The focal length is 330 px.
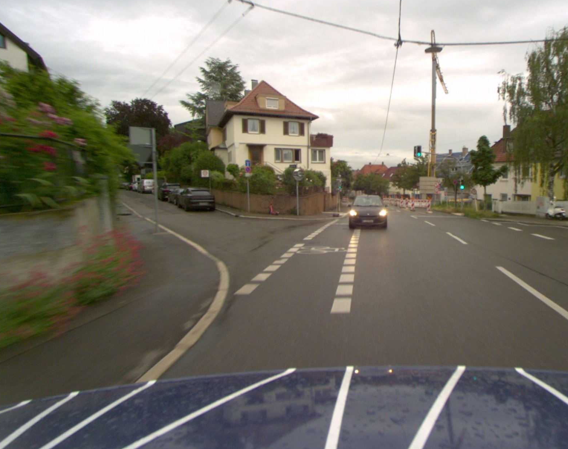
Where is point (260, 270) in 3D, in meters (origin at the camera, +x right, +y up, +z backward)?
(-0.40, -0.97, -7.49)

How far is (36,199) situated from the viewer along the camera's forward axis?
17.9ft

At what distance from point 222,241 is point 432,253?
7.25 m

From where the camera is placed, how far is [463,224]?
1482cm

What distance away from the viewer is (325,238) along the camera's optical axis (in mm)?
11586

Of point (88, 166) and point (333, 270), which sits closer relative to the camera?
point (333, 270)

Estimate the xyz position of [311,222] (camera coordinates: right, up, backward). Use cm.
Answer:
(177, 13, -1913)

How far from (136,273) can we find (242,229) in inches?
344

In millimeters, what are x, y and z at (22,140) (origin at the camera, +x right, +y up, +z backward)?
(-3525, 1199, -5388)

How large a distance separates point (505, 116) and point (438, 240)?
1628 centimetres

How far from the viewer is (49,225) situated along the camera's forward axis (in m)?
5.11

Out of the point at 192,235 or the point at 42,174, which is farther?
the point at 192,235

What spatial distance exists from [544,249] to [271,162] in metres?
28.3

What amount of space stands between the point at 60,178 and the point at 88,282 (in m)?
1.77

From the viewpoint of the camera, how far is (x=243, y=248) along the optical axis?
420 inches

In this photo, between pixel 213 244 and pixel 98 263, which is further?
pixel 213 244

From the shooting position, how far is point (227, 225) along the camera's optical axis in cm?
1705

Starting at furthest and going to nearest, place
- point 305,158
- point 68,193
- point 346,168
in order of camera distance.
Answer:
point 346,168, point 305,158, point 68,193

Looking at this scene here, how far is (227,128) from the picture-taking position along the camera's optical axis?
126 feet

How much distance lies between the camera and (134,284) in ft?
21.2

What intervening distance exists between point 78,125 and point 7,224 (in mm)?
3672

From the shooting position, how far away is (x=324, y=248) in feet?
31.8

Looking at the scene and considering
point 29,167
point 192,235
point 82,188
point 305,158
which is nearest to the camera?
point 29,167
